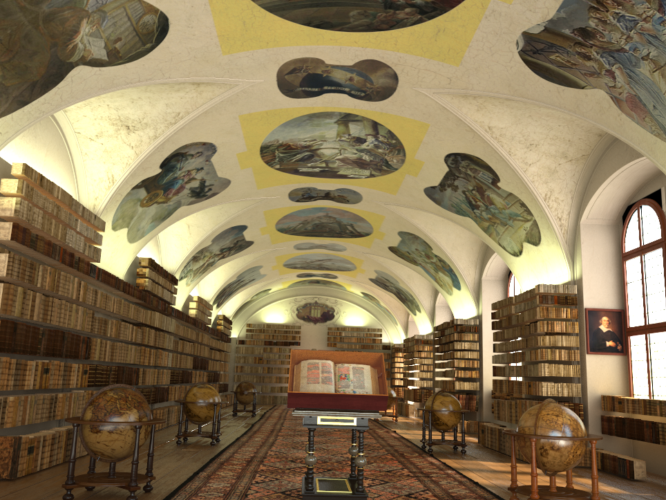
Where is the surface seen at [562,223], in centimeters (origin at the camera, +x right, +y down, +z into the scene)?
(522, -59, 1398)

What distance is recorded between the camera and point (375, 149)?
15.7 meters

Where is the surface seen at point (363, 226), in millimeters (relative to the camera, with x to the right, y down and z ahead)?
(1165, -889, 23266)

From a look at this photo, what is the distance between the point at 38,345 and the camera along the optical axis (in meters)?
10.3

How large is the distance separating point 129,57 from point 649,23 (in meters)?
7.67

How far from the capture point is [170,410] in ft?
61.6

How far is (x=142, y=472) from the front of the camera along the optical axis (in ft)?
32.5

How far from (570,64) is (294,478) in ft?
25.8

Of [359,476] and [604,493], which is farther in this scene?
[604,493]

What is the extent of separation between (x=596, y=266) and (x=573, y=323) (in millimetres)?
1424

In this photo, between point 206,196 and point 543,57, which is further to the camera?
point 206,196

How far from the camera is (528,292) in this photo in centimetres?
1444

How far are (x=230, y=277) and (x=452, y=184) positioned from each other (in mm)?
15132

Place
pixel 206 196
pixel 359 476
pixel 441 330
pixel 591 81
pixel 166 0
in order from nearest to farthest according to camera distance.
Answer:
1. pixel 359 476
2. pixel 166 0
3. pixel 591 81
4. pixel 206 196
5. pixel 441 330

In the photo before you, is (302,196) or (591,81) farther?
(302,196)

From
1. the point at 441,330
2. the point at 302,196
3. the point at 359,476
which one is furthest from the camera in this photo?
the point at 441,330

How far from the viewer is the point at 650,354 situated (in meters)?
12.4

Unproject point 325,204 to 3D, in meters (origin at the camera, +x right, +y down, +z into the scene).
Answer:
(-0.27, -1.56, 21.08)

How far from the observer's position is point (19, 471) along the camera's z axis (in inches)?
350

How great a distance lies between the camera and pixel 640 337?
1275cm

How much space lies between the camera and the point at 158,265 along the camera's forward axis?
18.2 m

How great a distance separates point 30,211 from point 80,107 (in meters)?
3.07

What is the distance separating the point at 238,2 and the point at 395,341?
31.2 meters
